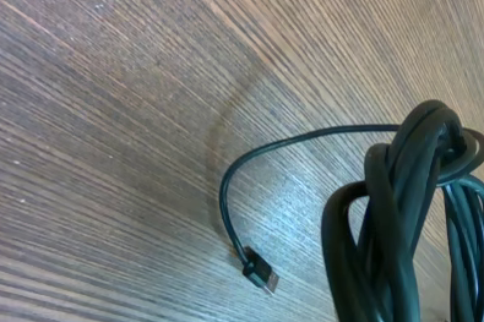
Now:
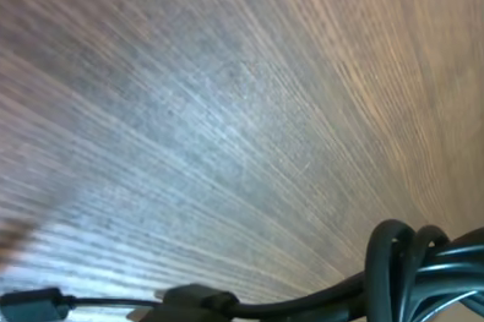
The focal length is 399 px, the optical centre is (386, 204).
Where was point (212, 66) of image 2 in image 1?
hidden
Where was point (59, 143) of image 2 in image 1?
[266, 294]
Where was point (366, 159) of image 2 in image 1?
[433, 266]
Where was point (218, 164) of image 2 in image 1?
hidden
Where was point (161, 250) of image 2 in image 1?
out of view
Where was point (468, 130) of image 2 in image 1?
out of view
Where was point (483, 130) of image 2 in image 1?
out of view
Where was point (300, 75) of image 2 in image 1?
hidden
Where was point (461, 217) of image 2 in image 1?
out of view
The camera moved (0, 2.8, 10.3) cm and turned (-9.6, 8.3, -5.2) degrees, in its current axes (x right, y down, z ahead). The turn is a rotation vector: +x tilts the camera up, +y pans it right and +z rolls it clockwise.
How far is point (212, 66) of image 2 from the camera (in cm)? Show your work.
Match in image 1: hidden, so can't triangulate
Estimated depth ≈ 15.9 cm
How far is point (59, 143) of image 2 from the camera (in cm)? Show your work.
Match in image 1: (266, 294)
Lens distortion: too large to triangulate
Estimated depth ≈ 13.6 cm
